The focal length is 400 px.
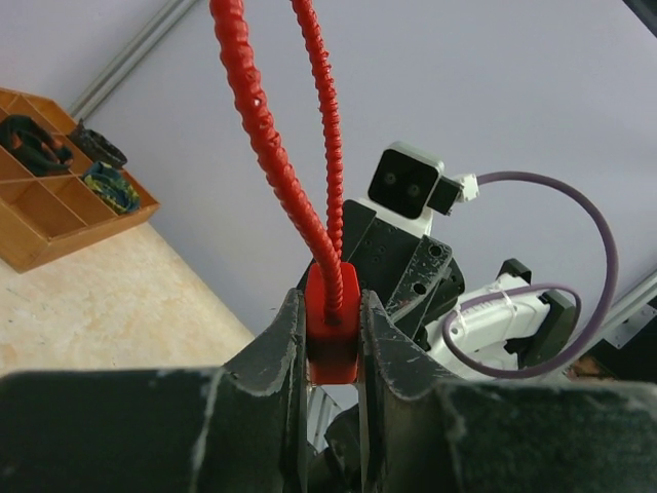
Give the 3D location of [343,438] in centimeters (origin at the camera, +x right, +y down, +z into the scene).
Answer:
(1.2, 23.9, 50.0)

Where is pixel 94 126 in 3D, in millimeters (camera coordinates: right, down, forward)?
(-493, -249, 820)

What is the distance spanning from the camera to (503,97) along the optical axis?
0.77m

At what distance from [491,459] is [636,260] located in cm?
95.0

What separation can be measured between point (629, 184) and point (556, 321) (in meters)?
0.50

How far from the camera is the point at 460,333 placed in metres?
0.41

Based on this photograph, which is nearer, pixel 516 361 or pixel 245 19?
pixel 516 361

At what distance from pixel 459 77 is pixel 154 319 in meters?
0.69

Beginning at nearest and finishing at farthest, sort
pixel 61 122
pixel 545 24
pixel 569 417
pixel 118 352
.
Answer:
pixel 569 417
pixel 118 352
pixel 61 122
pixel 545 24

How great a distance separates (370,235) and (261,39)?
689 millimetres

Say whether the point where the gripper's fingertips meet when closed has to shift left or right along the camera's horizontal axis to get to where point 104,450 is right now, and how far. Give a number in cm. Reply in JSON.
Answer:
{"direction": "left", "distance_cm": 1.8}

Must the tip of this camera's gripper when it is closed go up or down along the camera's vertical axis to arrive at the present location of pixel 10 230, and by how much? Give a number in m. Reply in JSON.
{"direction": "up", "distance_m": 0.037}

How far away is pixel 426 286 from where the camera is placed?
0.23 m

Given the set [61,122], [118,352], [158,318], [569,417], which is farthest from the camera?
[61,122]

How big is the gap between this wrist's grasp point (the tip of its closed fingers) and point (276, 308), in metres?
0.70

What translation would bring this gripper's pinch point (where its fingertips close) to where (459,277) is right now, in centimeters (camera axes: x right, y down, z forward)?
(10.5, 0.7, 18.8)

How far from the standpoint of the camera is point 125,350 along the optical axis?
474 mm

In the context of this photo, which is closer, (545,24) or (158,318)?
(158,318)

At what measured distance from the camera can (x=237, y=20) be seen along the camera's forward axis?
0.07 m

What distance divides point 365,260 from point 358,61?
0.65 metres

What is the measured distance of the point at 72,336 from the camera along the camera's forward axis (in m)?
0.43

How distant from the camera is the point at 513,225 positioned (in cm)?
78.8

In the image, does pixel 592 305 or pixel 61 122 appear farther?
pixel 592 305

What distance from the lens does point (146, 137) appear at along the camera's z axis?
81.5 centimetres

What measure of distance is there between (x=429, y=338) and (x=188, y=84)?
2.301ft

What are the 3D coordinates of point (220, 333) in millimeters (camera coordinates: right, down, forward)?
(-195, 147, 686)

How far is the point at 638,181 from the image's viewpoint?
76.8 cm
